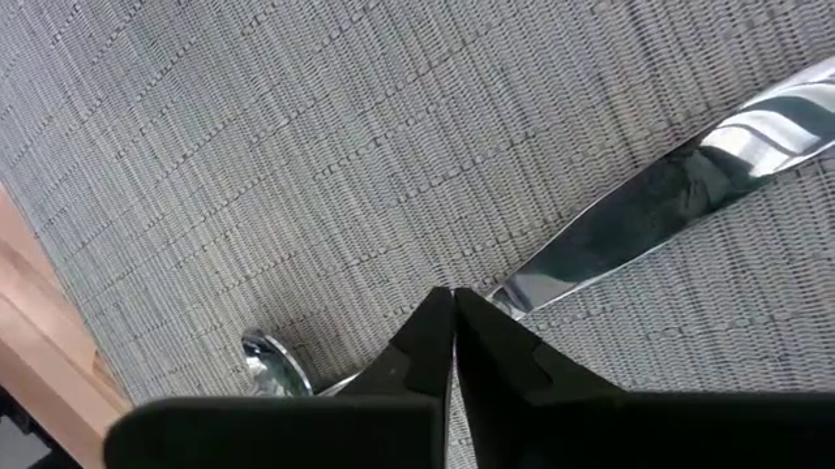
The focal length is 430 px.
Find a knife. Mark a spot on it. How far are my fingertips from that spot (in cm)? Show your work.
Where the fingertips would meet: at (455, 307), depth ≈ 10.9 cm
Knife: at (652, 215), depth ≈ 10.9 cm
Ahead = object depth − fingertip depth = 10.9 − 10.9 = 0.0 cm
Right of the fingertips ≈ 5.1 cm
Down from the fingertips ≈ -2.4 cm
Straight-line distance = √(ahead² + right² + down²) = √(0.0² + 5.1² + (-2.4)²) = 5.6 cm
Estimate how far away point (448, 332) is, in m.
0.08
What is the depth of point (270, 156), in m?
0.15
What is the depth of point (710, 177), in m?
0.10
